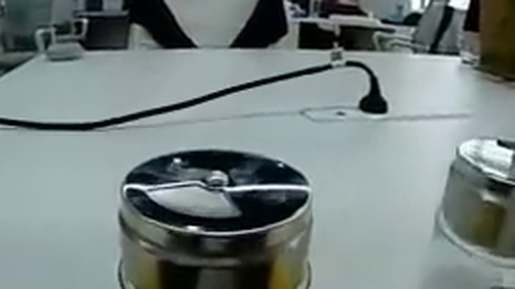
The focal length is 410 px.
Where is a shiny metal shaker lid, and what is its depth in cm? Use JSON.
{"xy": [215, 221], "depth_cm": 7.6}
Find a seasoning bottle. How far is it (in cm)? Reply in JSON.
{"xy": [504, 209], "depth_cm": 9.1}
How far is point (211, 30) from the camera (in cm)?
116.8
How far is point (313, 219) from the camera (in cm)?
24.3
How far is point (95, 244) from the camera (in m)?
0.21
